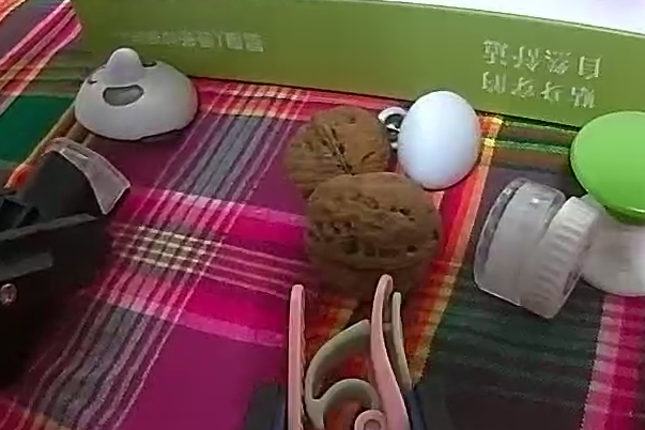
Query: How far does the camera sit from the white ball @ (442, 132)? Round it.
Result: approx. 6 in
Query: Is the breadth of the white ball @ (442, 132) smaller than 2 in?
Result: yes
